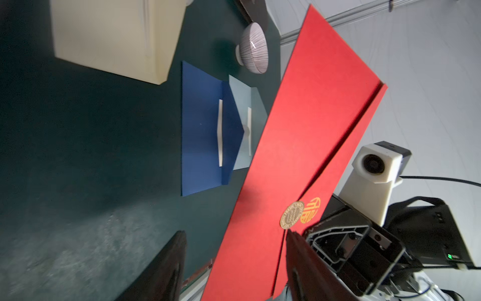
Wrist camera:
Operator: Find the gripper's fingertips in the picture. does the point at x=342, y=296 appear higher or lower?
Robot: The point at x=342, y=296 is lower in the picture.
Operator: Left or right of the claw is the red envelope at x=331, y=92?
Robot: Looks like right.
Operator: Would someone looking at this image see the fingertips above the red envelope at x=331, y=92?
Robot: No.
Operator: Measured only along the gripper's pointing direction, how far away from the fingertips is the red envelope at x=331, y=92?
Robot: Roughly 4 cm.
